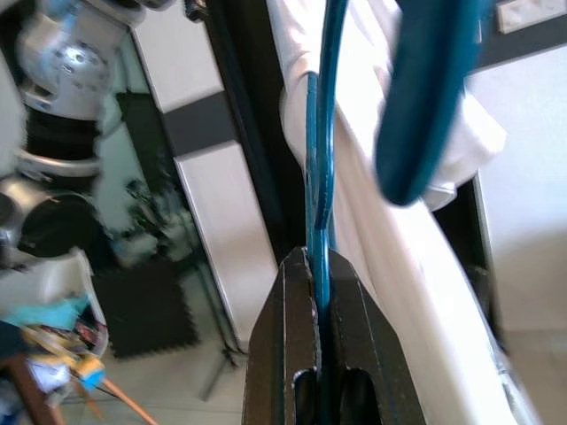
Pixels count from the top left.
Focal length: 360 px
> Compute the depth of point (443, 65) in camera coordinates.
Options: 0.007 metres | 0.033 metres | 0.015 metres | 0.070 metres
0.070 metres
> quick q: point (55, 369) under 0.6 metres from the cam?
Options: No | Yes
No
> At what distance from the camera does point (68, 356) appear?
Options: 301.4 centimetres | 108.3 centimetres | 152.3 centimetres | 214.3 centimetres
108.3 centimetres
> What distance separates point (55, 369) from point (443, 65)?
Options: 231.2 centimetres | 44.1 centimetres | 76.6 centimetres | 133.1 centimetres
133.1 centimetres
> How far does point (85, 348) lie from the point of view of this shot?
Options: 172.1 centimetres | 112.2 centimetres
112.2 centimetres
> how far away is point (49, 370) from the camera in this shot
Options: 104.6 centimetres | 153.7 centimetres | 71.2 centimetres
104.6 centimetres
